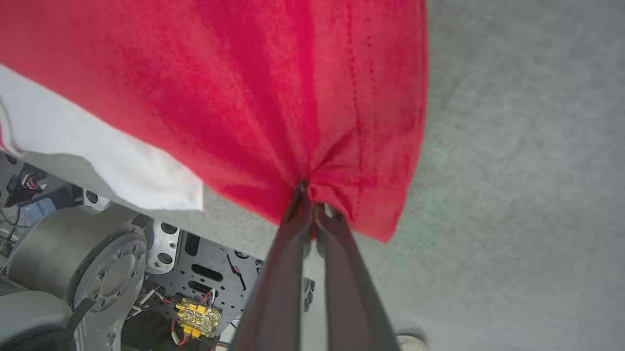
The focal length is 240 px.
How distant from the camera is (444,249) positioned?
4.44 inches

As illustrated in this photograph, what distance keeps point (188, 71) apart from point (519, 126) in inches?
4.91

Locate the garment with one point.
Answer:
(274,97)

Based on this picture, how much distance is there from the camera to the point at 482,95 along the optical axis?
8.0cm

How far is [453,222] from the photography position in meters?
0.105

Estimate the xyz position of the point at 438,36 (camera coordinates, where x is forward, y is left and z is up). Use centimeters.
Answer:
(7.4, -4.0, 4.3)

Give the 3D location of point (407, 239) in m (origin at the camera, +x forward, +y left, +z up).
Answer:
(0.114, -0.046, -0.032)

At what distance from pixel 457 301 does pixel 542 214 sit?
6.1 cm

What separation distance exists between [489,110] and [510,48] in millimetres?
20

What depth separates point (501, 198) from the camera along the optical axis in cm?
9.6

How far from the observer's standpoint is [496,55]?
0.073m

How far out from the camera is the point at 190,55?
8.9 centimetres

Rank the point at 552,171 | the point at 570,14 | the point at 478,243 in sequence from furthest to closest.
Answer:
the point at 478,243 > the point at 552,171 > the point at 570,14

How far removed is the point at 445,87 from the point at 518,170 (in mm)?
45

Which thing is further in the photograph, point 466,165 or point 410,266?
point 410,266

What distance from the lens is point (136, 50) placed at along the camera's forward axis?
0.304 feet

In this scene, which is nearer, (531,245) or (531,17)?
(531,17)

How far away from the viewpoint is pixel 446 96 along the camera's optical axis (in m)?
0.083
